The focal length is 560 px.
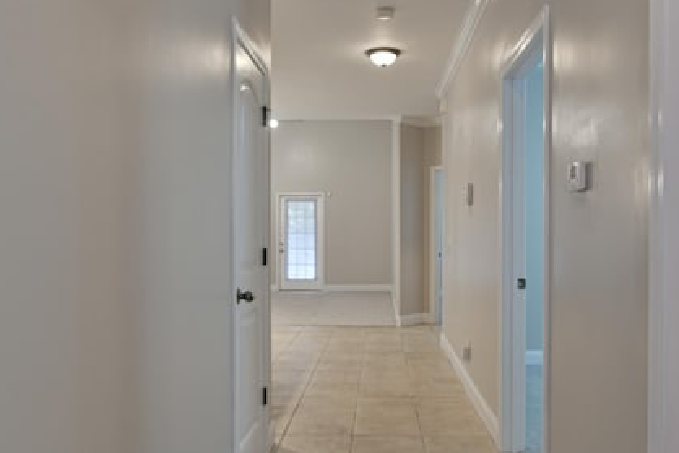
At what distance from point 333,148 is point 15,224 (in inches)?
352

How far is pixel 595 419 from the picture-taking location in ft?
5.81

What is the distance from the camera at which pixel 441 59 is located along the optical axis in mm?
5191

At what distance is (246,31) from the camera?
2.76 metres

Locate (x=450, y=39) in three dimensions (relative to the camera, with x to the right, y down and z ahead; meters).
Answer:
(0.94, -1.56, 4.64)

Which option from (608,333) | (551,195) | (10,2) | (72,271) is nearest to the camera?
(10,2)

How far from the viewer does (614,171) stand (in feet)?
5.42

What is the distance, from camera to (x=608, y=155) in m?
1.70

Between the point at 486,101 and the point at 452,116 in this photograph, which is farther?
the point at 452,116

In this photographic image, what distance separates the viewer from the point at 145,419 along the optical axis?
1567mm

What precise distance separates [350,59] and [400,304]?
3.47 metres

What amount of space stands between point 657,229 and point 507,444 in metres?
2.15

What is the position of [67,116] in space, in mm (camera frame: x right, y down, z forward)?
(-566, -230, 1205)

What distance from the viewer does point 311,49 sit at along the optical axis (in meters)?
5.04

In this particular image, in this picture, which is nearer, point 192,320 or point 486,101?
point 192,320

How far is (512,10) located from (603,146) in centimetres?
151

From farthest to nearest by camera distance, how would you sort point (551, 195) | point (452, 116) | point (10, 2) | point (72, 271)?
point (452, 116)
point (551, 195)
point (72, 271)
point (10, 2)

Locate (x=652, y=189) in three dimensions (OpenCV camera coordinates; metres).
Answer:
(0.80, -0.09, 1.38)

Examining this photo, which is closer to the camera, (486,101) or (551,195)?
(551,195)

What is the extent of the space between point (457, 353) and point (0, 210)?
4.49m

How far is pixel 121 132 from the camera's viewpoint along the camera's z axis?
1457 mm

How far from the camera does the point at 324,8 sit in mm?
4062

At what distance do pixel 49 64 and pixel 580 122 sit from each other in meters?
1.64
